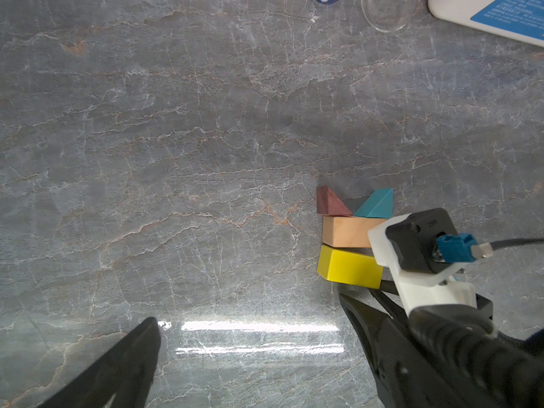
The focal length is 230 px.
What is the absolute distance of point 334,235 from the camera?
0.231 m

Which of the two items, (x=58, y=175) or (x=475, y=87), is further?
(x=475, y=87)

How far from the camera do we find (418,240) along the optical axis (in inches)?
5.77

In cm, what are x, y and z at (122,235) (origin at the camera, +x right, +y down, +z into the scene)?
(-14.6, 2.9, 21.9)

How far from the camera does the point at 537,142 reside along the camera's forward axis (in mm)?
318

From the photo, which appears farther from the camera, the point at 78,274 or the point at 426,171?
the point at 426,171

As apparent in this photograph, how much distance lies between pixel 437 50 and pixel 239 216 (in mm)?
312

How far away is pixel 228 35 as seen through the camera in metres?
0.238

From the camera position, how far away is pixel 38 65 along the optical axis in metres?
0.205

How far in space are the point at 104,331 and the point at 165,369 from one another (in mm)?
69

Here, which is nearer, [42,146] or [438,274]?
[438,274]

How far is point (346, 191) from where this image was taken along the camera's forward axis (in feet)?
0.866

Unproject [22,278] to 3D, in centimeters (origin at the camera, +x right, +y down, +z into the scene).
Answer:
(-22.8, 6.4, 20.3)

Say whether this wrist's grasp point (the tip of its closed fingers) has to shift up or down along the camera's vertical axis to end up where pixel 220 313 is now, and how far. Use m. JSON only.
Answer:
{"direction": "down", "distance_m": 0.057}

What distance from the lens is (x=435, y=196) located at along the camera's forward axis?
0.287 m

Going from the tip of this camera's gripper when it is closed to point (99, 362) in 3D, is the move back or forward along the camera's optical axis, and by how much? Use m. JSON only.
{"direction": "back", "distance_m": 0.023}

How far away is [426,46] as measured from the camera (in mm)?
285

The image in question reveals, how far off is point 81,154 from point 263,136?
17.8 centimetres

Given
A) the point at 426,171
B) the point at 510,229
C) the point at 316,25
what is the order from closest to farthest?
the point at 316,25 → the point at 426,171 → the point at 510,229

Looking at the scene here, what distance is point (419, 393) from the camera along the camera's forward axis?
0.231ft

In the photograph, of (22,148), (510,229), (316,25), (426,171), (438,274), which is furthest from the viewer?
(510,229)

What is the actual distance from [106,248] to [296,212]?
0.193 m

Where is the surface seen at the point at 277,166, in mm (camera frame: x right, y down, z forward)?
(6, -38, 248)

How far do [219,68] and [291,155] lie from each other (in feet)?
0.375

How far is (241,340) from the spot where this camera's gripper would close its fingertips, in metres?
0.171

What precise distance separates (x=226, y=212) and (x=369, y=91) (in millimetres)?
212

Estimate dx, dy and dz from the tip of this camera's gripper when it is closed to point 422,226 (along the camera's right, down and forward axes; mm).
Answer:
(99, -36, 54)
